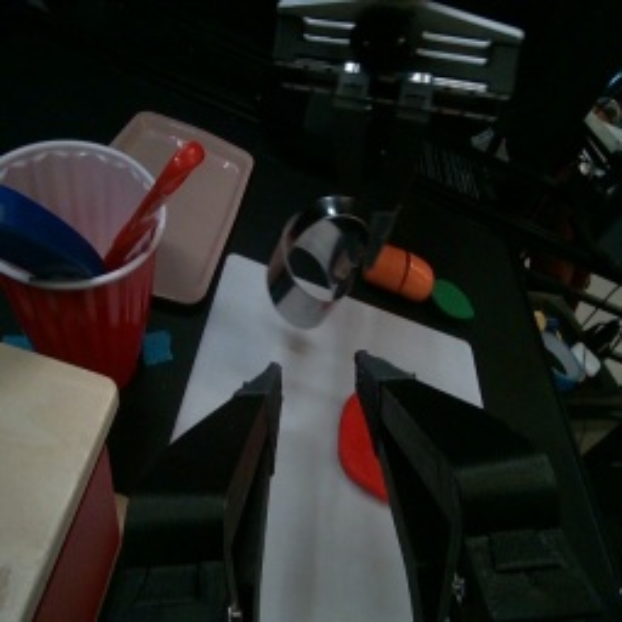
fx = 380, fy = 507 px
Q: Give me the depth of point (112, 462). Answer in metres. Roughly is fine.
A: 0.25 m
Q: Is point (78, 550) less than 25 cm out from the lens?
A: yes
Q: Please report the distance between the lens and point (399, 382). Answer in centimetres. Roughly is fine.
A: 11 cm
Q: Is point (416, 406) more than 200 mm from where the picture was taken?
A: no
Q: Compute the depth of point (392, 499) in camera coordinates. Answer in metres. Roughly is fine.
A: 0.11 m
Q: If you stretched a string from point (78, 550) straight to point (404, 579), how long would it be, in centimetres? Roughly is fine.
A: 21 cm
